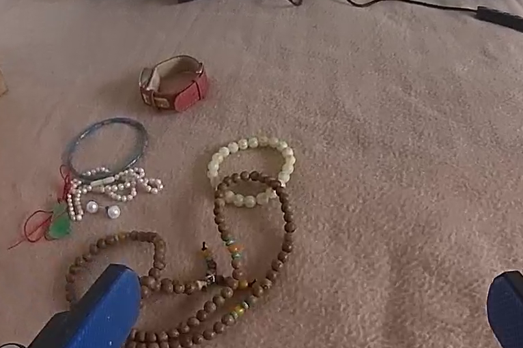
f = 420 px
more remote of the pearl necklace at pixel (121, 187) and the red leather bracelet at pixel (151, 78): the red leather bracelet
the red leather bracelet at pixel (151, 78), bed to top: 1.9 cm
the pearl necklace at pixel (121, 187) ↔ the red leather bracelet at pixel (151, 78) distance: 10.9 cm
